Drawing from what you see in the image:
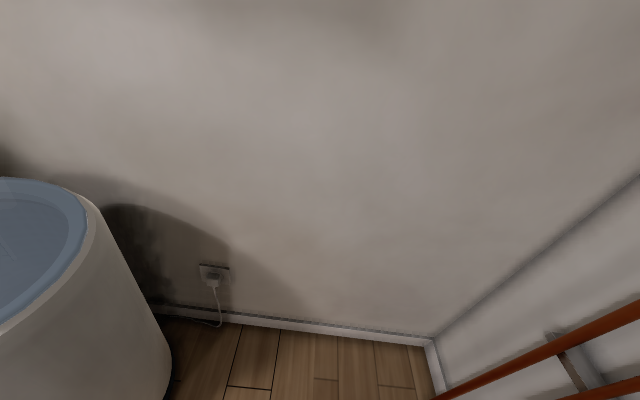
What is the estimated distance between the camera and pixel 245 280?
747 mm

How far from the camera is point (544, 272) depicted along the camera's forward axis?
59.7cm

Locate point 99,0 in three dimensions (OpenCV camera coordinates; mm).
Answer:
(-290, -262, 325)

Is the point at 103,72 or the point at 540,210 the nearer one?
the point at 103,72

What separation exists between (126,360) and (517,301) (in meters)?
0.913

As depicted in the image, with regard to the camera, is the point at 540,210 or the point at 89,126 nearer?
the point at 89,126

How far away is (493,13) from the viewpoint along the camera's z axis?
318 millimetres

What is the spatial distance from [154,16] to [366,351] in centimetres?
109.1

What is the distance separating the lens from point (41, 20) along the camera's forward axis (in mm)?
342

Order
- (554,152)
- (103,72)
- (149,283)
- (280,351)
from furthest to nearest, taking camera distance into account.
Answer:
(280,351) > (149,283) > (554,152) > (103,72)

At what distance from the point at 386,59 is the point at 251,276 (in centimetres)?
64.4

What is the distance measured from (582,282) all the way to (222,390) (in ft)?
3.212

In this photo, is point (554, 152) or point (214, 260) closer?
point (554, 152)

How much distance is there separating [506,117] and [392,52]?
0.221 metres

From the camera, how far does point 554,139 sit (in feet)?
1.391

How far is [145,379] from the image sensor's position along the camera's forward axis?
57.3 centimetres

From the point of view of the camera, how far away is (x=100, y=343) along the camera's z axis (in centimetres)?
39.9

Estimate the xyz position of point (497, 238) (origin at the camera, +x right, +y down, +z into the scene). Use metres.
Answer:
(0.421, 0.091, 0.587)

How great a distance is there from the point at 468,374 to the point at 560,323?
0.353m

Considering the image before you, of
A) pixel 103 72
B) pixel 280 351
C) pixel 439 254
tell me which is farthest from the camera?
pixel 280 351

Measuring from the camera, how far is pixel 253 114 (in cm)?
41.6

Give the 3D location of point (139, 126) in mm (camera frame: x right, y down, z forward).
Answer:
(-319, -130, 438)

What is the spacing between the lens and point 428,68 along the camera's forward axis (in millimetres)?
362
